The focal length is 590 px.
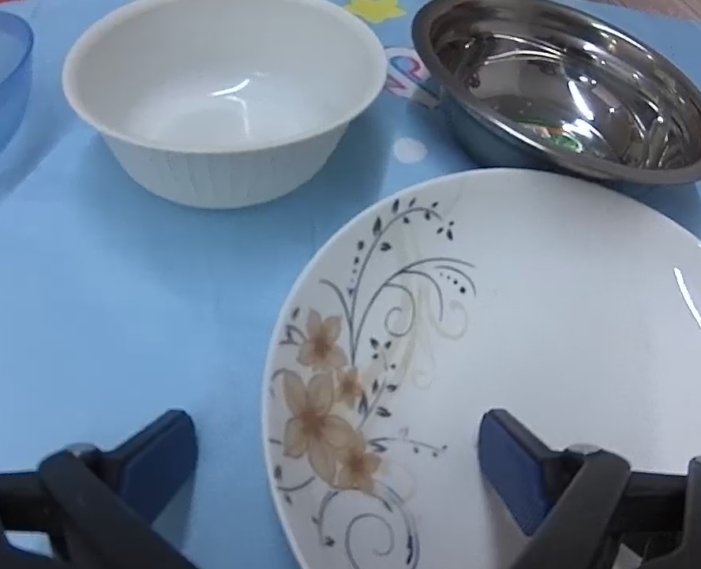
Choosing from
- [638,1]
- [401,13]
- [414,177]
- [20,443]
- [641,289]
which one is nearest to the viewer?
[20,443]

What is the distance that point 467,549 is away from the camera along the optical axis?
0.483 feet

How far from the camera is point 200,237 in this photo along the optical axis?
202 millimetres

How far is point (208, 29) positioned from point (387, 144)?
0.301 feet

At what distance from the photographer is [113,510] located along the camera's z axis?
0.254 ft

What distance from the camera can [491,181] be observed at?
196 mm

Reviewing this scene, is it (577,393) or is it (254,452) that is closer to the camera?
(254,452)

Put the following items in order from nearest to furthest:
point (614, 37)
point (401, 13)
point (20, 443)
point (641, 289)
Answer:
point (20, 443) < point (641, 289) < point (614, 37) < point (401, 13)

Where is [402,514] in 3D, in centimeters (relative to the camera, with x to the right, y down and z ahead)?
(1.4, 6.1, 14.8)

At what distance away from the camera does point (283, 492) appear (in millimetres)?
123

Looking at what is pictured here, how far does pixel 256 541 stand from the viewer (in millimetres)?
144

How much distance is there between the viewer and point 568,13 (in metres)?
0.263

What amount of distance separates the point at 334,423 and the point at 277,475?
3.1 cm

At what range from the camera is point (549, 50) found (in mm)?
260

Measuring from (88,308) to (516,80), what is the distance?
20.9 centimetres

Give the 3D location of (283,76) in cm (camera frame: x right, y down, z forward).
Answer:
(-2.9, -8.9, 24.0)

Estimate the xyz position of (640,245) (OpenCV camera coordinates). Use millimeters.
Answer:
(106, -14, 196)

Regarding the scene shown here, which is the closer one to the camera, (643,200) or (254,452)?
(254,452)

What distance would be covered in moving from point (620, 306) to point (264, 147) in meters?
0.135

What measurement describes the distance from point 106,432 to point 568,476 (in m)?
0.123

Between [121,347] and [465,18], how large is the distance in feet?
0.673

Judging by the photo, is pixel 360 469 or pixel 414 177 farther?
pixel 414 177

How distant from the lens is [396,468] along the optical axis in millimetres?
157
